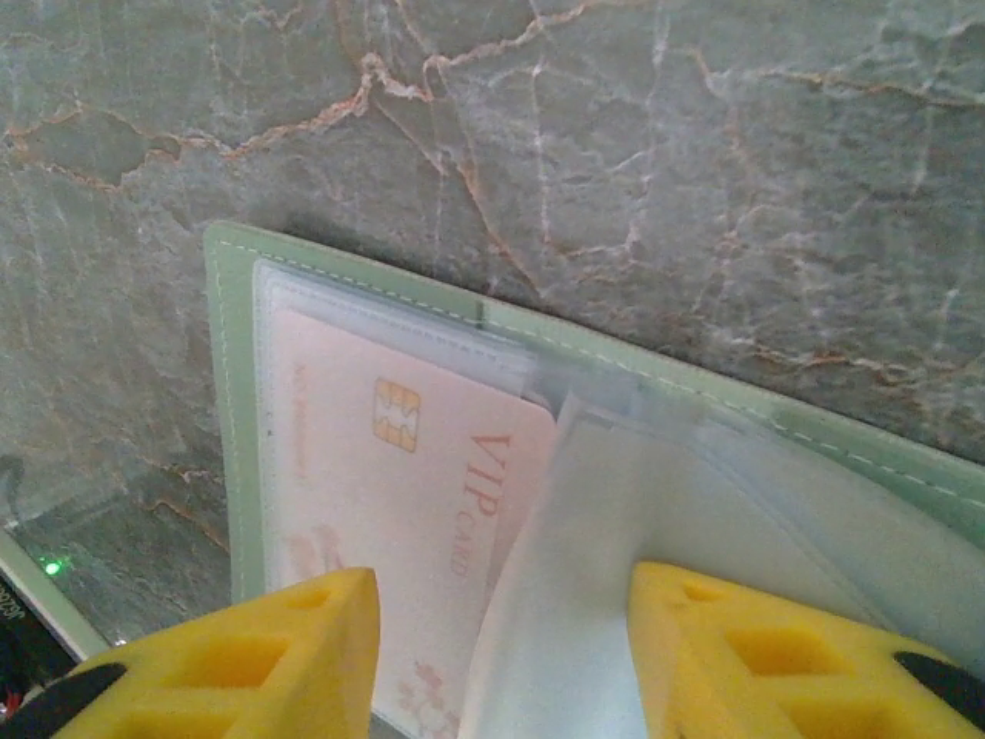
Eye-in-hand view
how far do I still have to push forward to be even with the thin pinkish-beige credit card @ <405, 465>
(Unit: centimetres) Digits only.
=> 1.7
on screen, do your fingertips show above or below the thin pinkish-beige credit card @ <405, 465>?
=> below
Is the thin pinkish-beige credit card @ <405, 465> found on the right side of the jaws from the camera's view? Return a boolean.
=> false
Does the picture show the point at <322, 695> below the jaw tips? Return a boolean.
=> true
